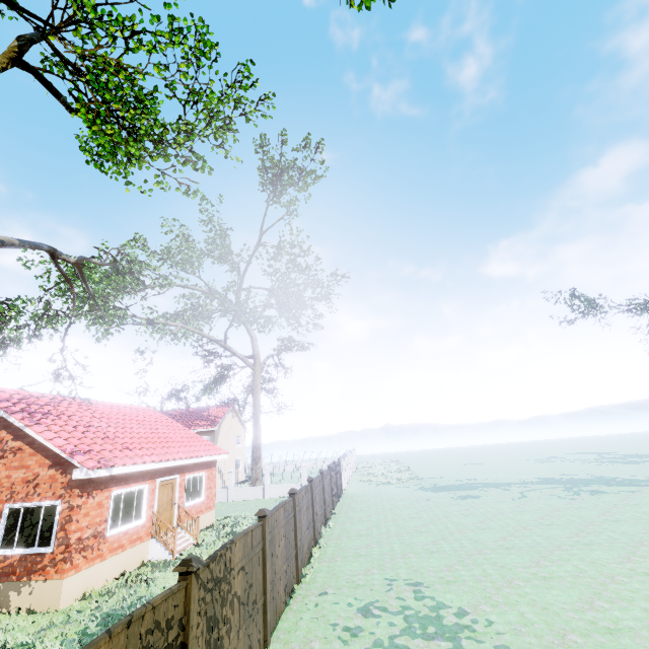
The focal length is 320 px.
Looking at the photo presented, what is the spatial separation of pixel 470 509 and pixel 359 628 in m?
12.2

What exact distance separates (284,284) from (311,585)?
98.9 ft

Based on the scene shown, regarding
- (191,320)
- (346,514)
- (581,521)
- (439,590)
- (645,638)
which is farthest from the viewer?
(191,320)

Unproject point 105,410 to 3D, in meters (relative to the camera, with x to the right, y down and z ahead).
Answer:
(-11.16, 4.38, 16.58)

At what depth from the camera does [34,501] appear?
10438 millimetres

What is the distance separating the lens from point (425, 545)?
12.2m

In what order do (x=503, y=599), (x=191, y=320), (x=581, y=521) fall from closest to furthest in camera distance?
(x=503, y=599)
(x=581, y=521)
(x=191, y=320)

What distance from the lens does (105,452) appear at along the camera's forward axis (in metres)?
11.7

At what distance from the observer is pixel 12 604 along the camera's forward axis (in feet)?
31.3

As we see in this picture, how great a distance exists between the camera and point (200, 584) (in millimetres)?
4770

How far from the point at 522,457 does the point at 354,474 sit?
2279 centimetres

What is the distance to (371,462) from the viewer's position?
177 ft

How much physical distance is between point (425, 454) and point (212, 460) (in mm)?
55304

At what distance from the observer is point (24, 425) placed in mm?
11008

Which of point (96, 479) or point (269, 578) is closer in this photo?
point (269, 578)

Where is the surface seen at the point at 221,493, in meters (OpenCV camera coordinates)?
(-8.49, 13.93, 26.78)

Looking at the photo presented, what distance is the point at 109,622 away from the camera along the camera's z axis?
848cm

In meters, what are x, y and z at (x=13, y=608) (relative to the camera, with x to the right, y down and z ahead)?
(-9.09, 8.32, 9.49)

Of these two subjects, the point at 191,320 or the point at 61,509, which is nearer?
the point at 61,509

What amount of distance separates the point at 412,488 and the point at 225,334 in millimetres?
22297

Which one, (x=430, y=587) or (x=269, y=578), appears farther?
(x=430, y=587)

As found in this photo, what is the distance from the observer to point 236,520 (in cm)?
1888

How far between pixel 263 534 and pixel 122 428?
437 inches
